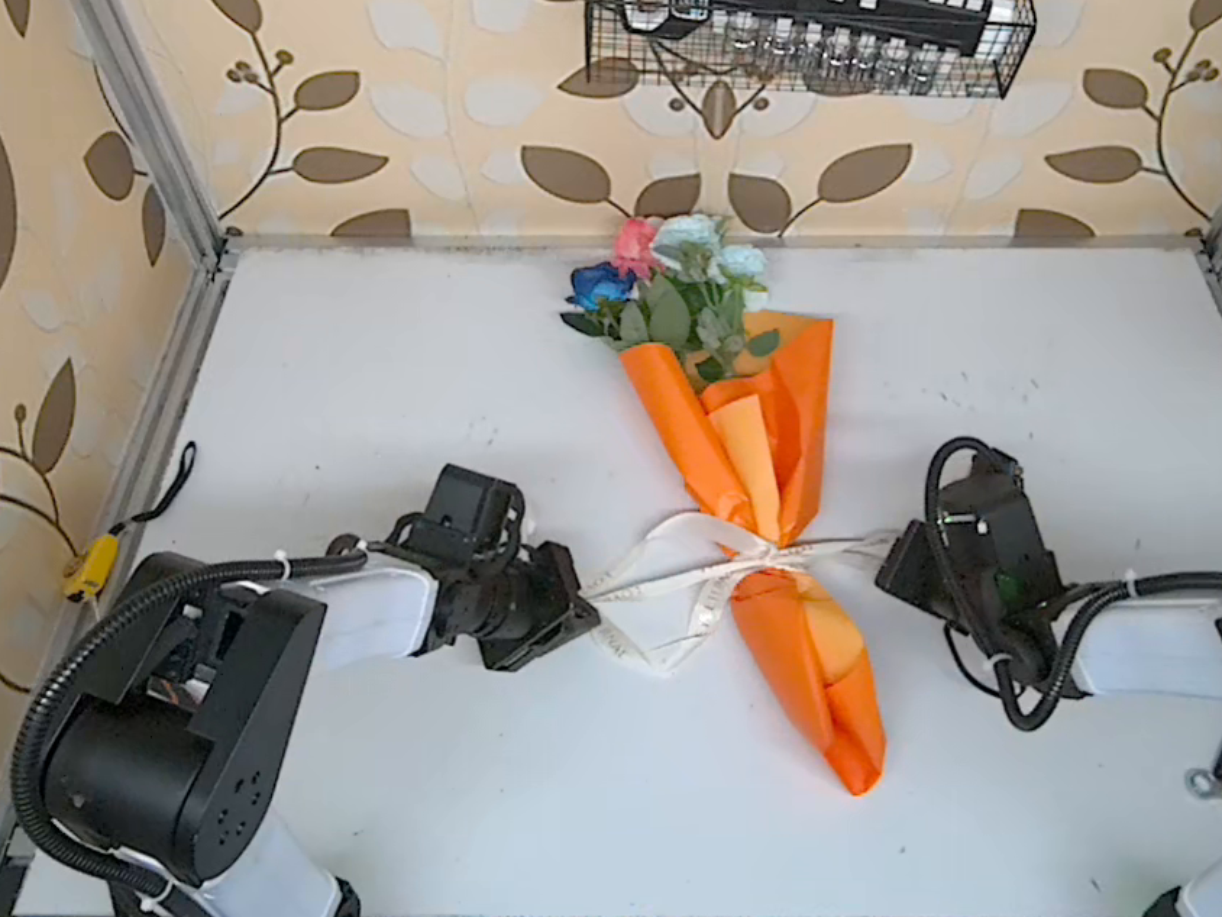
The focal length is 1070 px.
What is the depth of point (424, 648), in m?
0.69
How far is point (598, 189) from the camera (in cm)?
120.9
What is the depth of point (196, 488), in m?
1.03
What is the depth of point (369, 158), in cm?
118.5
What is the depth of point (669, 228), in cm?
114.2
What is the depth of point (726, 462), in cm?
97.3
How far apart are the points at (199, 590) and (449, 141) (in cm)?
72.0
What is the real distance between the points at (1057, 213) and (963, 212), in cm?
11.0
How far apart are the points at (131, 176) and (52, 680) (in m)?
0.83
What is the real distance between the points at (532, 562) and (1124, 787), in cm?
50.2
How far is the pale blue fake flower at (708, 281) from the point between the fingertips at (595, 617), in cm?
39.8
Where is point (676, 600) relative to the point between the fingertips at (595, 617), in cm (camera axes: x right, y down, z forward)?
7.1, -1.7, -0.5
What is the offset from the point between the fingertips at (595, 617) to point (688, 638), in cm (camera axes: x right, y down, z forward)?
8.1, 1.6, -0.8
